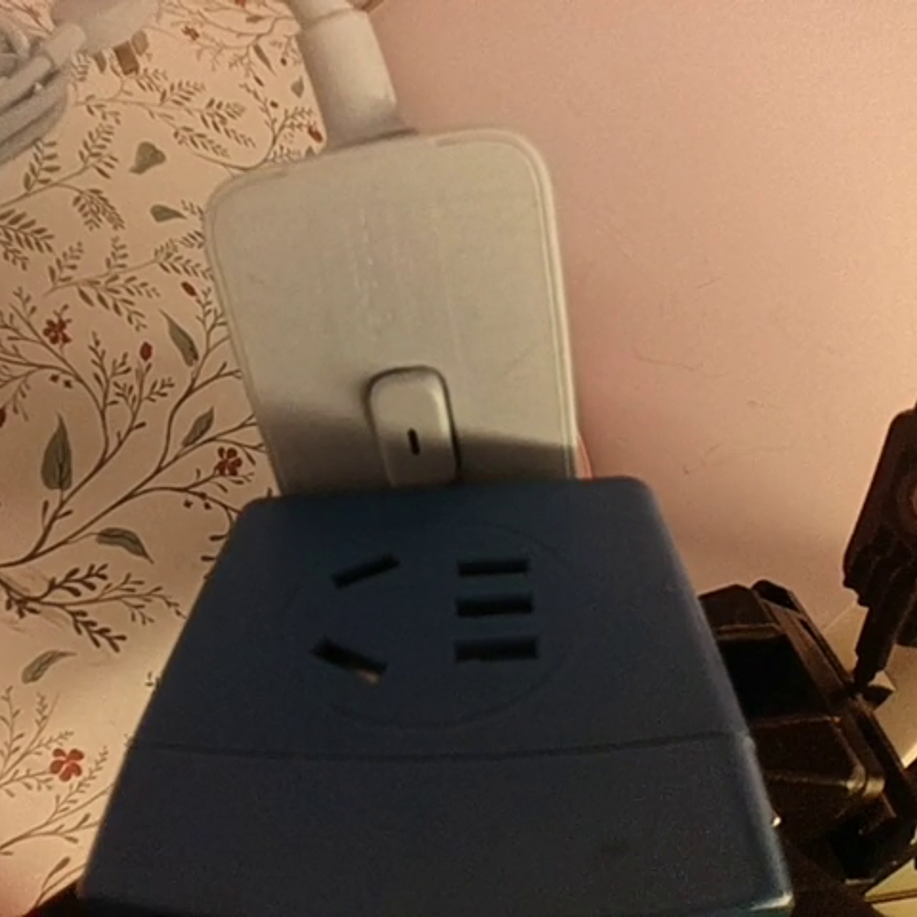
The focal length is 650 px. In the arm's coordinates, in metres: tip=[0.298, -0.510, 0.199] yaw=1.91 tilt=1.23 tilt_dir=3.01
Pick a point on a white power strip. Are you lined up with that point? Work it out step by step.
White power strip: at (388, 268)
Spot straight below the gripper: (54, 754)
Offset right in the picture ≈ -0.045 m, ignoring height (the point only appears right of the landing spot because of the viewpoint)
Offset up in the picture ≈ 0.057 m
Picture right, in the arm's axes = (cos(yaw), sin(yaw)) = (cos(1.91), sin(1.91)) = (-0.333, 0.943)
Picture up, in the arm's axes = (-sin(yaw), cos(yaw)) = (-0.943, -0.333)
Move = offset right × picture right + offset up × picture up = -0.045 × (-0.333, 0.943) + 0.057 × (-0.943, -0.333) = (-0.039, -0.061) m
Goal = tip + move = (0.298, -0.510) + (-0.039, -0.061) = (0.259, -0.571) m
Distance to move = √((-0.039)² + (-0.061)²) = 0.072 m
Lined up (within 0.02 m)? 0.072 ≥ 0.02, so no
